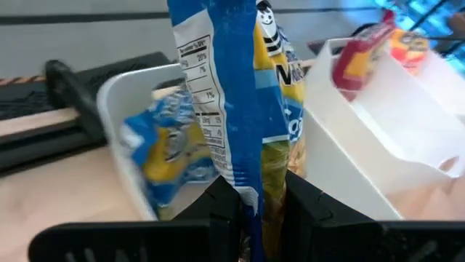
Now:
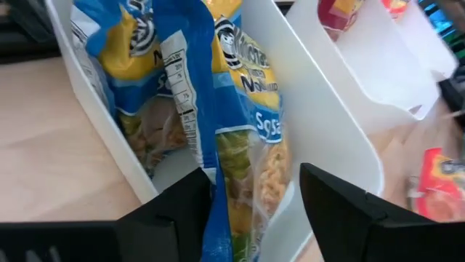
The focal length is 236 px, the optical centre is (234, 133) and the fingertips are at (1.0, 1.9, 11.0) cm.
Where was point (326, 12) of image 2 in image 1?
[340, 77]
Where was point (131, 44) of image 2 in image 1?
[166, 152]
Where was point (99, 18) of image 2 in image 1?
[143, 133]
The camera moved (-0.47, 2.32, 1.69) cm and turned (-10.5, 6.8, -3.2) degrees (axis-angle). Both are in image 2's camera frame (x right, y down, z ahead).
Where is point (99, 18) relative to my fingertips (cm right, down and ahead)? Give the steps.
Same point in image 1: (143, 133)
Lens distortion: small
Corrected for the turn = (143, 133) rotated by (10.5, -6.8, 3.2) degrees = (108, 82)
Shift in y = 82 − 18 = 64 px
Pixels from centre = 82 − 133 = -51 px
Depth = (focal length × move down − pixels from centre × move ahead) / shift = (236 × 2.32 − (-51) × 1.69) / 64 = (547.52 − (-86.19)) / 64 = 633.71 / 64 = 9.9 cm
Right of the camera = (x − centre x) × depth / focal length = (99 − 234) × 9.9 / 236 = -5.7 cm
Down from the camera = (y − centre y) × depth / focal length = (18 − 133) × 9.9 / 236 = -4.8 cm
Offset = (right, down, depth) − fingertips = (-5.7, -4.8, 9.9) − (1.0, 1.9, 11.0) = (-6.7, -6.7, -1.1) cm
If I closed now, would that point be between the fingertips? no
